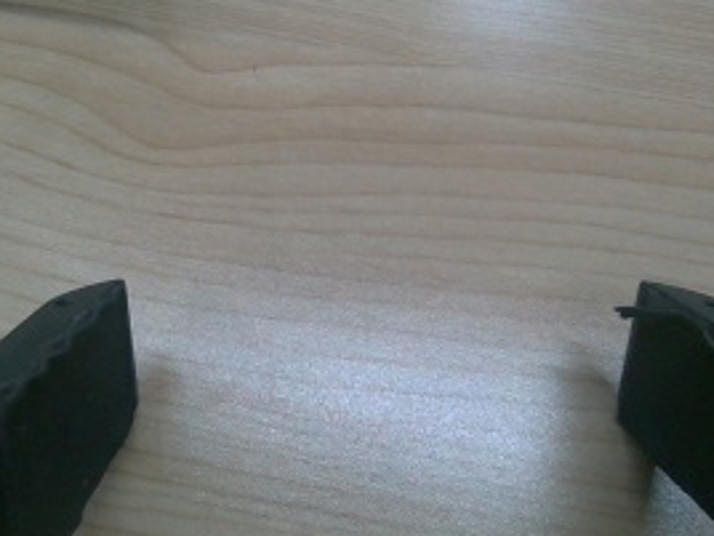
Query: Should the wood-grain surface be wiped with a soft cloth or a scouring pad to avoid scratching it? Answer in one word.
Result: Cloth
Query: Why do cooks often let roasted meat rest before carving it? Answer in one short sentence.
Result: Resting helps the meat keep more of its juices when it is cut.
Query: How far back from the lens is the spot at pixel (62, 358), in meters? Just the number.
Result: 0.067
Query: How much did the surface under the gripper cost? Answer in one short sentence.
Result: I can't tell its price from the photo.
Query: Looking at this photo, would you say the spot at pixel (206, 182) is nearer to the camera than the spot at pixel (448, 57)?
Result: yes
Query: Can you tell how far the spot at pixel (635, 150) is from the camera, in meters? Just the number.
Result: 0.132
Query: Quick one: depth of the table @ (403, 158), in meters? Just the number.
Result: 0.128
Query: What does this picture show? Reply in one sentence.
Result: It shows a bare, light wood-grain surface seen from above, with a dark gripper finger at each lower side of the view.
